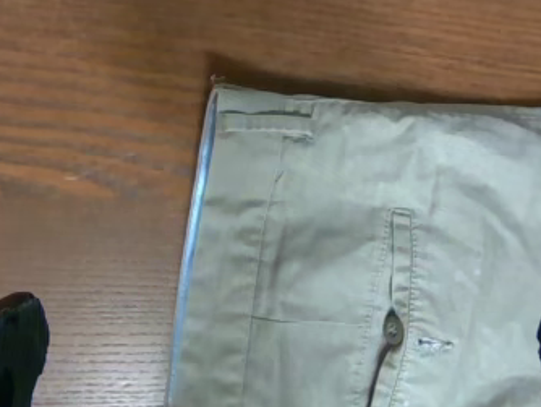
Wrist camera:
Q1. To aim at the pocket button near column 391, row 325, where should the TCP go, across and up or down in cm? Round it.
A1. right: 5 centimetres, down: 15 centimetres

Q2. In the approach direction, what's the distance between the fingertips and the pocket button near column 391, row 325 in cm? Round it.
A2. ~15 centimetres

